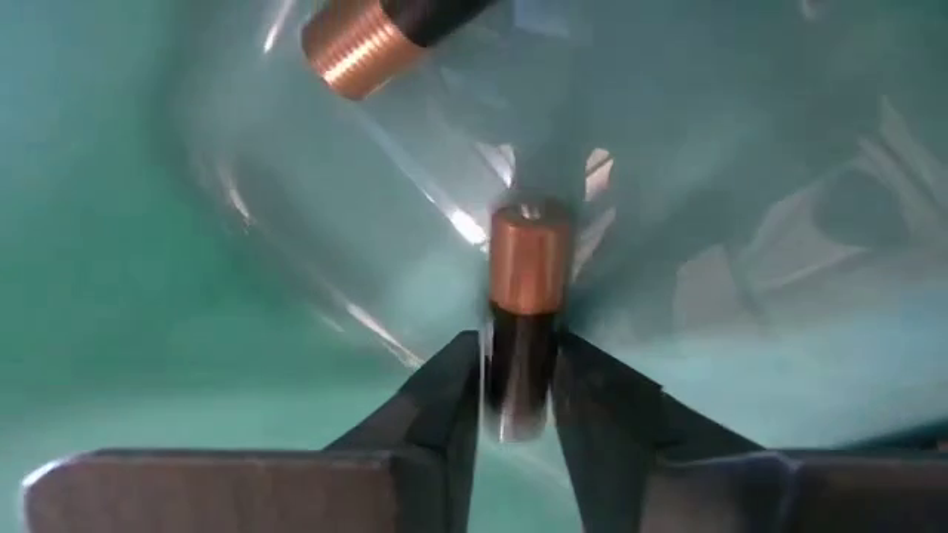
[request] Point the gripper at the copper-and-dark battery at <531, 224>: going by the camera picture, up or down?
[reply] Up, in its own frame.
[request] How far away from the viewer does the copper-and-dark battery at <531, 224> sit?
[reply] 8.7 centimeters from the camera.
